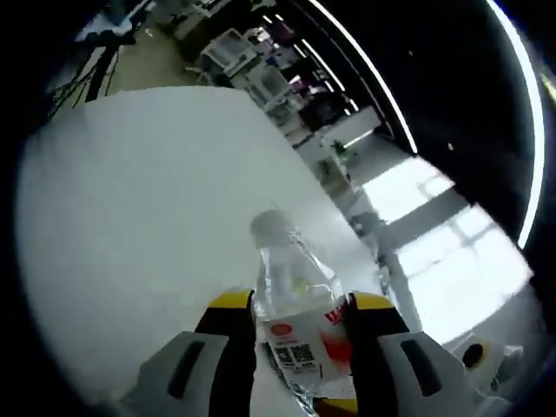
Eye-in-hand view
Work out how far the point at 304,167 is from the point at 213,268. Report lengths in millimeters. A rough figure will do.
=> around 883 mm
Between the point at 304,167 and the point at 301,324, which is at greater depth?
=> the point at 304,167
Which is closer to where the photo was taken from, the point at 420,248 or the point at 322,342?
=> the point at 322,342
